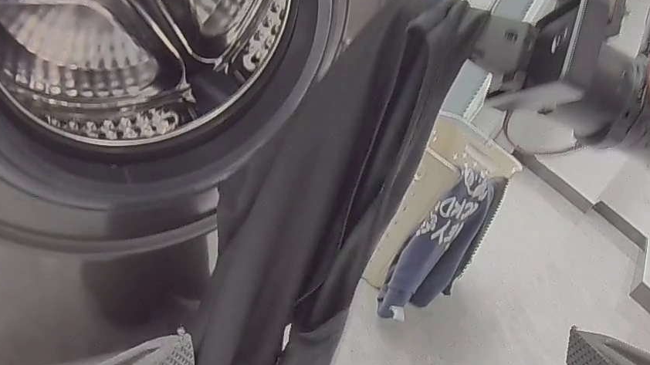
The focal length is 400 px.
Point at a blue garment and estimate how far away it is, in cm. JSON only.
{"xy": [436, 251], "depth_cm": 75.4}
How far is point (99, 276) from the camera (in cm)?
36.4
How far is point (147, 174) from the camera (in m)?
0.369
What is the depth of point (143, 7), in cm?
51.0
